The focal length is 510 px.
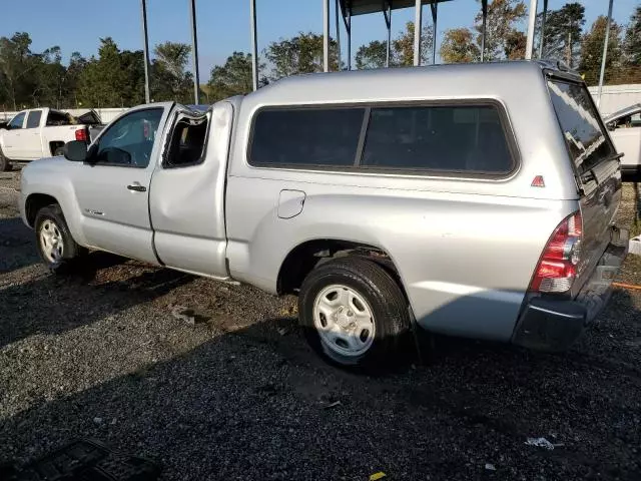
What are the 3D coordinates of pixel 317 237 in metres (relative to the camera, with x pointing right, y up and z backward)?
(-0.02, 0.02, -3.35)

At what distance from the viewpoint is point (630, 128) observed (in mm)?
11023

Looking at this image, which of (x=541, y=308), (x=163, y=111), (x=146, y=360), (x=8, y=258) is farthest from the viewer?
(x=8, y=258)

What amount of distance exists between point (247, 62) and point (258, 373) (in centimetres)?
4251

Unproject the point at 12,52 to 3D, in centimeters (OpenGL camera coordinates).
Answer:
(-3515, 2144, -5769)

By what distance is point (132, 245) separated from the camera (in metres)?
4.66

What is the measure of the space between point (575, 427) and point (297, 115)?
2660 mm

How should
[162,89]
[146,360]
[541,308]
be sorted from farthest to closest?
[162,89] > [146,360] > [541,308]

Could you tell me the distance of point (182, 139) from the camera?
461 centimetres

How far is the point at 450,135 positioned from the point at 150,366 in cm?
260

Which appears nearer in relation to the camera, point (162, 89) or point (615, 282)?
point (615, 282)

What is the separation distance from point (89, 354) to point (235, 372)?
1.18m

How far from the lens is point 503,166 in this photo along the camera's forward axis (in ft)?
9.17

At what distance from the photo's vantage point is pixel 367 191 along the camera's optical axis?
3193 millimetres

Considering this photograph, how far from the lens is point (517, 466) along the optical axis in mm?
2602

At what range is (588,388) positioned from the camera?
330 centimetres

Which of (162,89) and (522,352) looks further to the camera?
(162,89)

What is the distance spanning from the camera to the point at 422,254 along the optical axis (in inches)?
116

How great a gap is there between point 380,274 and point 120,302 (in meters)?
2.86

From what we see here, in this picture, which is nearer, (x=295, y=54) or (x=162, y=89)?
(x=295, y=54)

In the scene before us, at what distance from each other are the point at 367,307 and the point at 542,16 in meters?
13.7

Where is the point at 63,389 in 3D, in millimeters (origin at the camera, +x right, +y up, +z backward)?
(-1702, -985, -3348)

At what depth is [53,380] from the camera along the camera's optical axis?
11.3 ft
